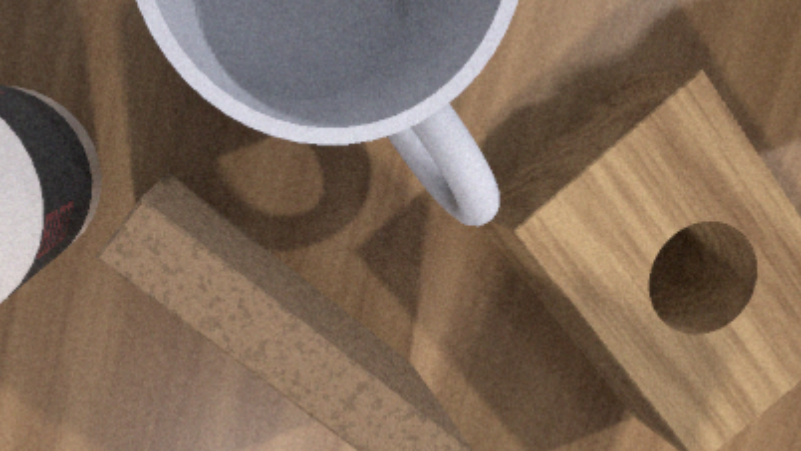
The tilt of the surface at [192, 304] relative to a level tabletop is 0 deg.
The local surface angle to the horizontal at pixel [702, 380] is 0 deg.
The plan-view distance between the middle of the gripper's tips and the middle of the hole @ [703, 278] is 10.0 centimetres.
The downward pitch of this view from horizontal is 75 deg.
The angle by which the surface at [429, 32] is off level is 82 deg.
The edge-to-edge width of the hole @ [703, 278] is 3.1 centimetres.
